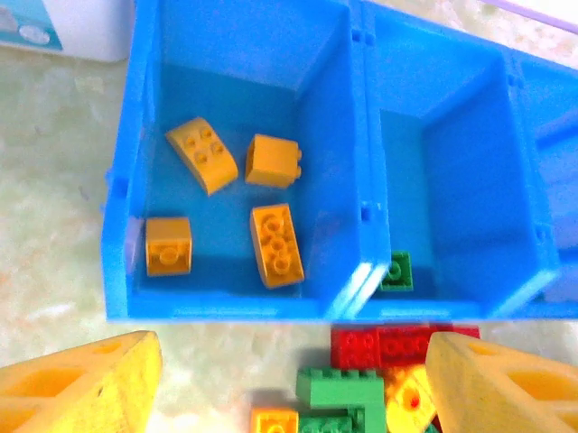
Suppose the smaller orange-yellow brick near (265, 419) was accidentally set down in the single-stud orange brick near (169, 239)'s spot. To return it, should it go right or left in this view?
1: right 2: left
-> 1
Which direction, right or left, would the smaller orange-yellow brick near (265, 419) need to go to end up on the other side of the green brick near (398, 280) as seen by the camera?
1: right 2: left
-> 1
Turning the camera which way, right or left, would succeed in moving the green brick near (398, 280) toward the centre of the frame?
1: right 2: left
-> 1
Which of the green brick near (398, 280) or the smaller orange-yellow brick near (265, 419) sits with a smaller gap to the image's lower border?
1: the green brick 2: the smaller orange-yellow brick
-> 2
